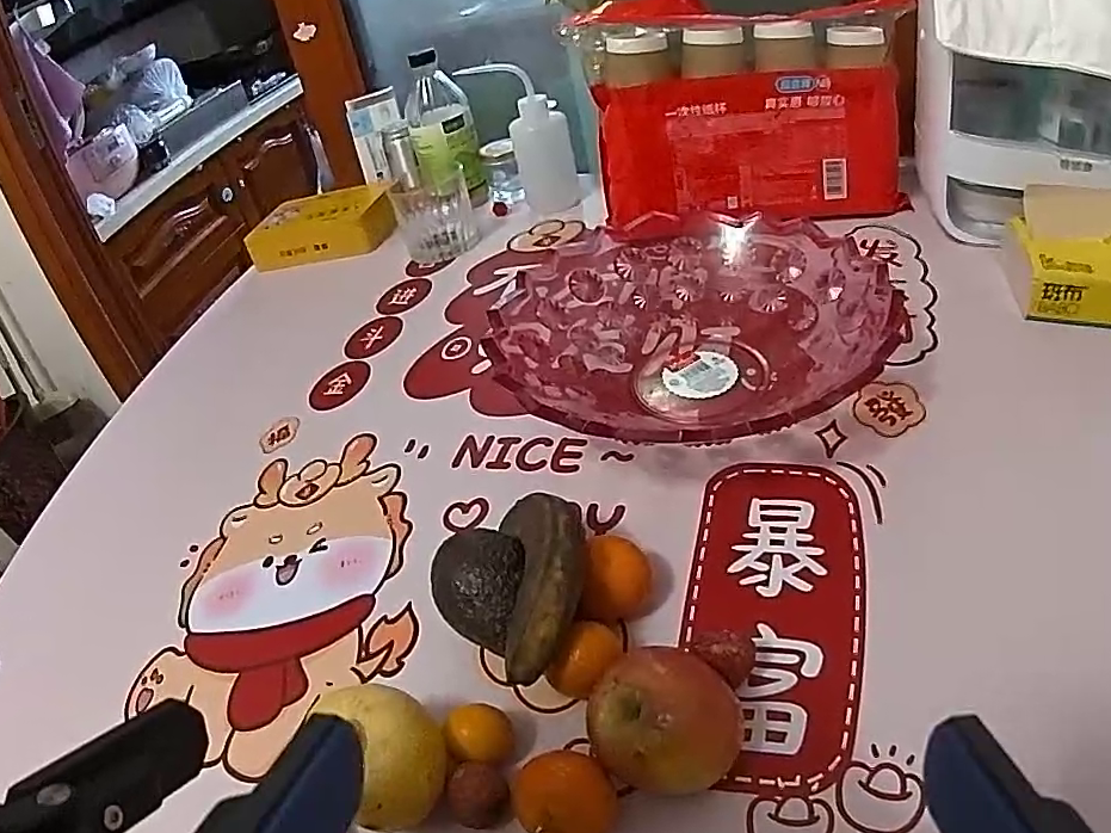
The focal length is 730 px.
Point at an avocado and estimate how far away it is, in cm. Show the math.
Location: (477, 562)
Edges: (463, 636), (487, 529)
Size in the image = sqrt((487 - 463)^2 + (636 - 529)^2) = 110 px
Physical size: about 5.7 cm
Distance = focal length * physical size / size in the image = 730 * 5.7 / 110 = 37.8 cm
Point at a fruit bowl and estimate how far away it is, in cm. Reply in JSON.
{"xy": [716, 331], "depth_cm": 54.6}
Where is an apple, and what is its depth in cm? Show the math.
Location: (664, 719)
Edges: (587, 720), (742, 720)
Size in the image = 742 - 587 = 155 px
Physical size: about 6.7 cm
Distance = focal length * physical size / size in the image = 730 * 6.7 / 155 = 31.6 cm
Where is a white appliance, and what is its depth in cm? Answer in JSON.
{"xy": [1061, 67], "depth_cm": 41.9}
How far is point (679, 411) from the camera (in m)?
0.491
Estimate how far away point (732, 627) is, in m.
0.377
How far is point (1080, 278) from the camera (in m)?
0.475
